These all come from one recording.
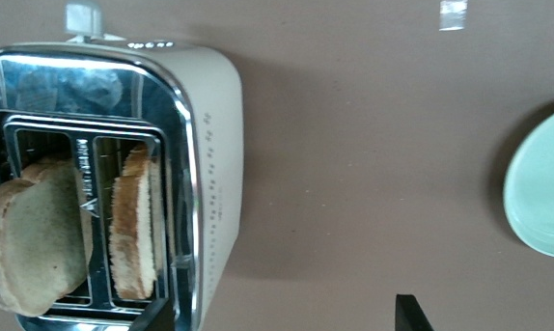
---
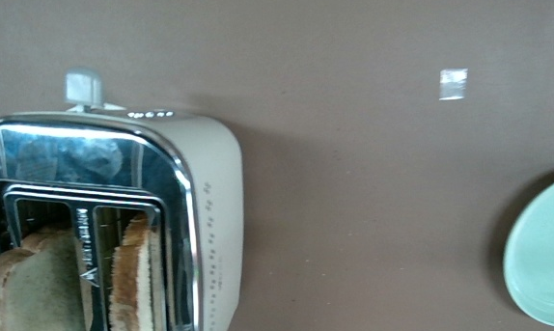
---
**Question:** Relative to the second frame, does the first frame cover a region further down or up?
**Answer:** down

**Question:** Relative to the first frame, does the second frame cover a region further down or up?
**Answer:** up

